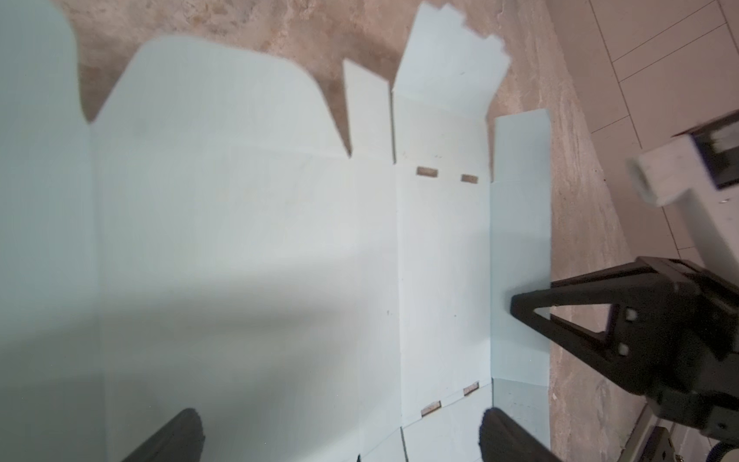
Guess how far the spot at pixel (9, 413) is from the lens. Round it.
The spot at pixel (9, 413) has a depth from the camera of 0.08 meters.
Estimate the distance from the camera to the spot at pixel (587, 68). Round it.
The scene depth at the spot at pixel (587, 68) is 0.64 meters.
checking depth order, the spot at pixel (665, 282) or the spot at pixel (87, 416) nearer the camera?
Comparing how far the spot at pixel (665, 282) and the spot at pixel (87, 416) are from the camera, the nearer is the spot at pixel (87, 416).
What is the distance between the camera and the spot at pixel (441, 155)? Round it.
The image puts the spot at pixel (441, 155) at a depth of 0.22 meters.
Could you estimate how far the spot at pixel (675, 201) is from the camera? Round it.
The distance from the camera to the spot at pixel (675, 201) is 0.17 meters.
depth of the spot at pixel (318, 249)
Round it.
As far as I can tell, the spot at pixel (318, 249) is 0.14 meters from the camera.
